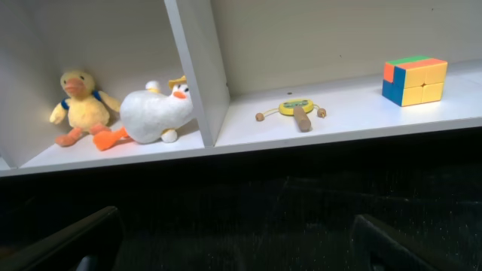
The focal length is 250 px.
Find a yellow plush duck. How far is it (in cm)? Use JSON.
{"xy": [84, 106], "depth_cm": 43.0}
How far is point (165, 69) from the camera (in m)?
0.452
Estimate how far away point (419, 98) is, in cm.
31.5
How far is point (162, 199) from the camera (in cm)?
39.9
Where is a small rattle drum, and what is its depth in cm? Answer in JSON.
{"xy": [295, 108], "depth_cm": 35.4}
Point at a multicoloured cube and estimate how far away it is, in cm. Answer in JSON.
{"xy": [414, 74], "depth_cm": 30.1}
